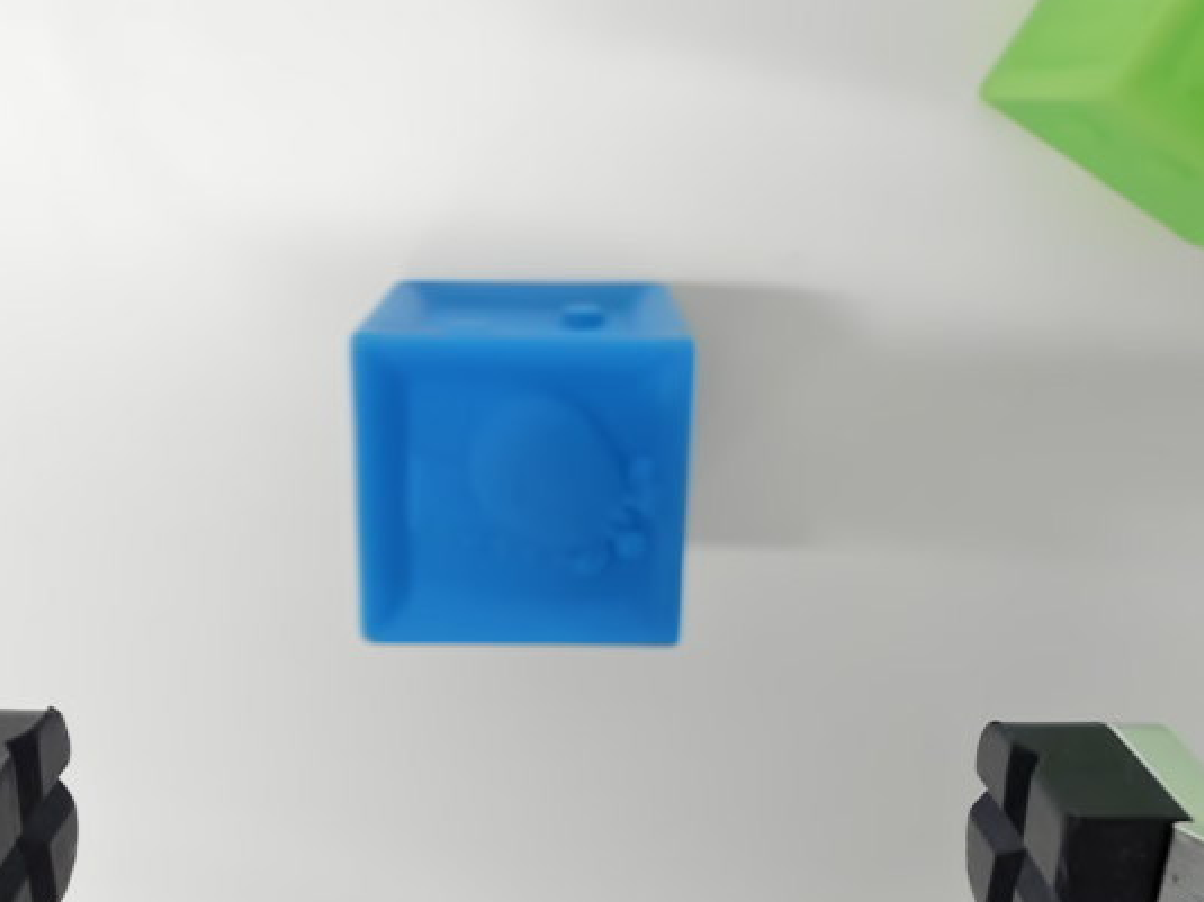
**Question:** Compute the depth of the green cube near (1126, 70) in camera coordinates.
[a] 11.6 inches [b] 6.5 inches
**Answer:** [b] 6.5 inches

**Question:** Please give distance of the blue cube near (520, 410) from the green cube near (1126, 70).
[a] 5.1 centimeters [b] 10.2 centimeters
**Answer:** [b] 10.2 centimeters

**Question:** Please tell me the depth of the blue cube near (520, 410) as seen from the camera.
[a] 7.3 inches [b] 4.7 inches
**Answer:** [a] 7.3 inches

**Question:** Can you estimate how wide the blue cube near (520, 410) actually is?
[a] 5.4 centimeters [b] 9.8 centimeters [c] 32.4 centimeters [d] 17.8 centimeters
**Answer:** [a] 5.4 centimeters

